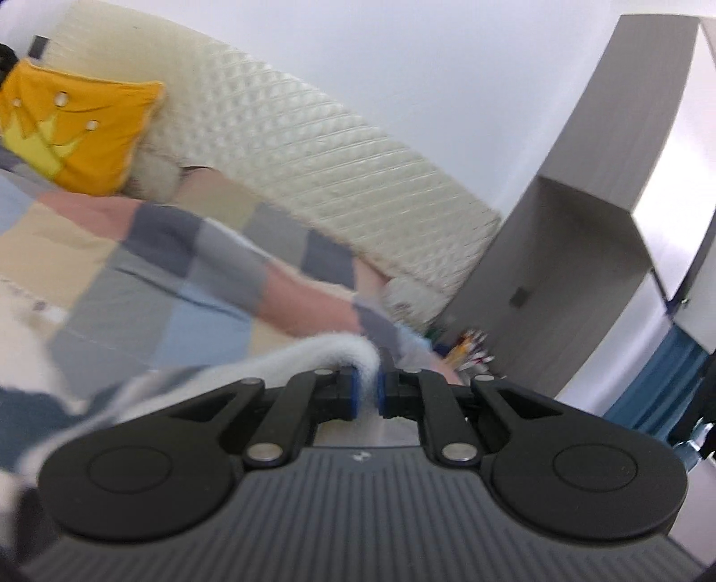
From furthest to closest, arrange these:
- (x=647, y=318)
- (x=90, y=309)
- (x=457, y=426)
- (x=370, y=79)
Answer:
(x=647, y=318) > (x=370, y=79) > (x=90, y=309) > (x=457, y=426)

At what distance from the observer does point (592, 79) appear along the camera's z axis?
955mm

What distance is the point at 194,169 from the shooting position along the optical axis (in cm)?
79.0

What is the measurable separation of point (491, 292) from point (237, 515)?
1347 mm

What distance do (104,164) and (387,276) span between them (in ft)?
3.010

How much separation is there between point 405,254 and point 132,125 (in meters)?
0.924

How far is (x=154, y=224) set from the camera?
0.574 meters

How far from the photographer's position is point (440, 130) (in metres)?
1.037

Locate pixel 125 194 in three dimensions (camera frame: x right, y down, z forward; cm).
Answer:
(-69.5, -24.9, 74.6)

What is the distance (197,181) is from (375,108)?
1.931 feet

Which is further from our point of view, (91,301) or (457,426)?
(91,301)

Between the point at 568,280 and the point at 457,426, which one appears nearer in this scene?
the point at 457,426

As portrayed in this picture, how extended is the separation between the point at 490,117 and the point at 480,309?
76.0 centimetres

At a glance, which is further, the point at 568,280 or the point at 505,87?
the point at 568,280

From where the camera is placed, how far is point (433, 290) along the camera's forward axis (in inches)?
46.23

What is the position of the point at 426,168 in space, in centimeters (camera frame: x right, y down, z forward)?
(18.8, -35.5, 99.9)

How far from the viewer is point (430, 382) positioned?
0.091 m

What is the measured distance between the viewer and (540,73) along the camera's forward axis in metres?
0.991

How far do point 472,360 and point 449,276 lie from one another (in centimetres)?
38.7

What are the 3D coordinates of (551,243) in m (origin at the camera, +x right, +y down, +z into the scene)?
(0.785, -0.156, 1.246)

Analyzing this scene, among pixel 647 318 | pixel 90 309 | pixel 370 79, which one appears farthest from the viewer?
pixel 647 318

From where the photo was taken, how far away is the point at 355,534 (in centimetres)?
3.8

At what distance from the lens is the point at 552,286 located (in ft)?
4.144
